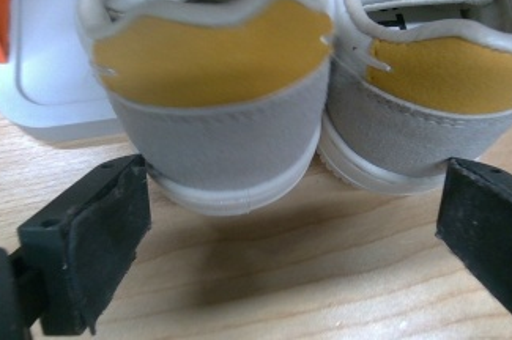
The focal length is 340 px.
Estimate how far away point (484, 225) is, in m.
0.08
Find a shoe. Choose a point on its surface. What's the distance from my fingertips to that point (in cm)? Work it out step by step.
Where the fingertips would meet: pixel (289, 174), depth ≈ 11.4 cm
Shoe: pixel (205, 35), depth ≈ 5.8 cm
Forward = object depth − fingertip depth = 5.8 − 11.4 = -5.6 cm
Right of the fingertips ≈ -1.9 cm
Down from the fingertips ≈ -2.7 cm
Total distance = √(forward² + right² + down²) = √((-5.6)² + (-1.9)² + (-2.7)²) = 6.5 cm
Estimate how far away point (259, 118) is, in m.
0.08
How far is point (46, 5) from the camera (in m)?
0.14
